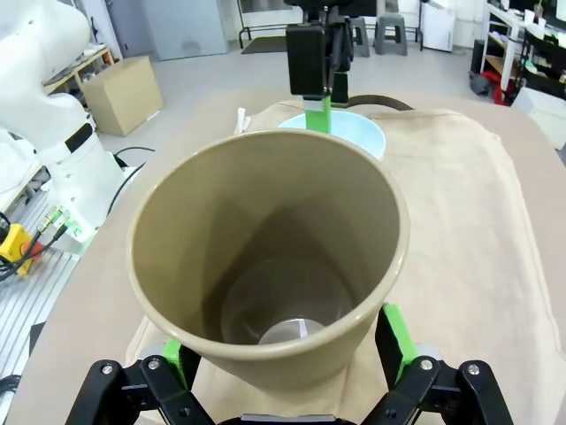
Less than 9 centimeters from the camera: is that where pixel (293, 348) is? Yes.
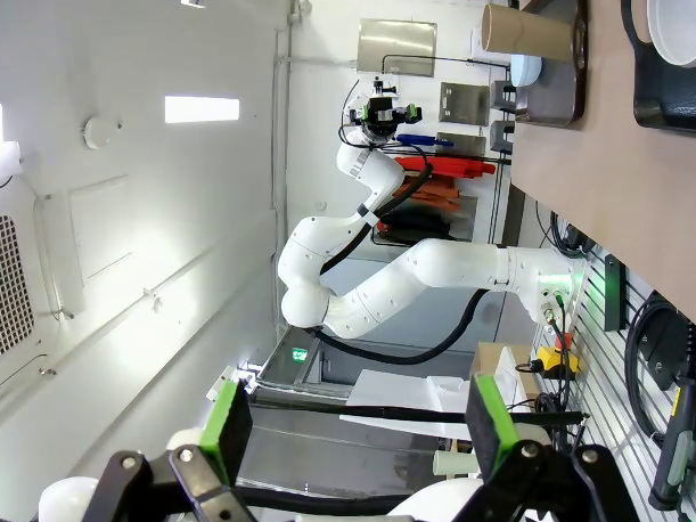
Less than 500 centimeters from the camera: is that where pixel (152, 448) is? Yes.
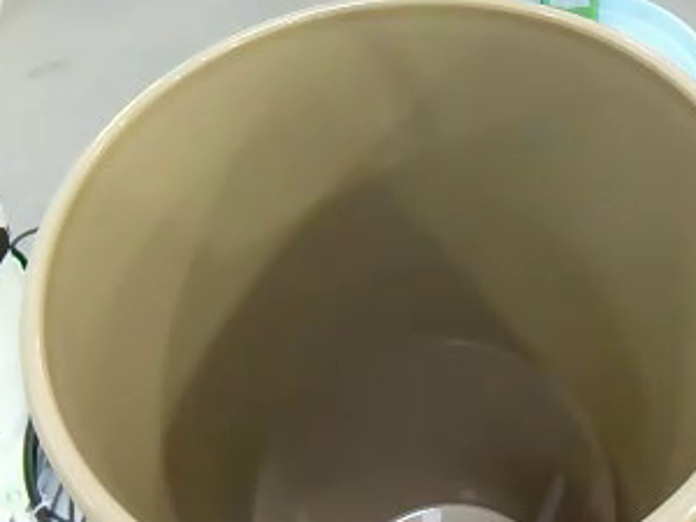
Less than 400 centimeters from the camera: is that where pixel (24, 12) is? Yes.
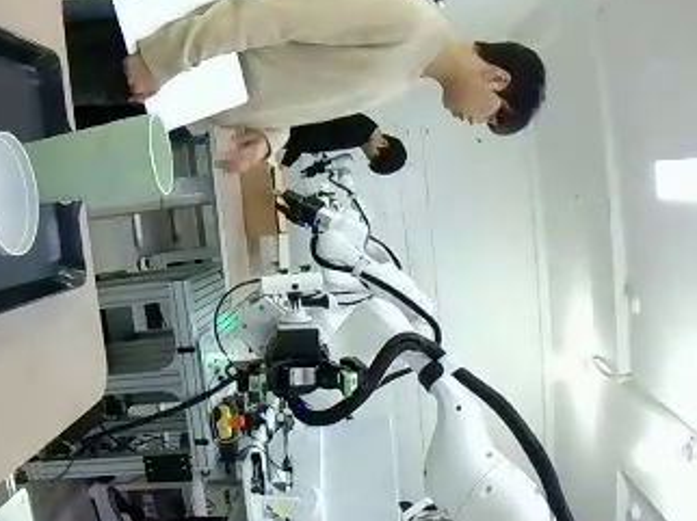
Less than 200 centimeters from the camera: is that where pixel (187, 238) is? No.
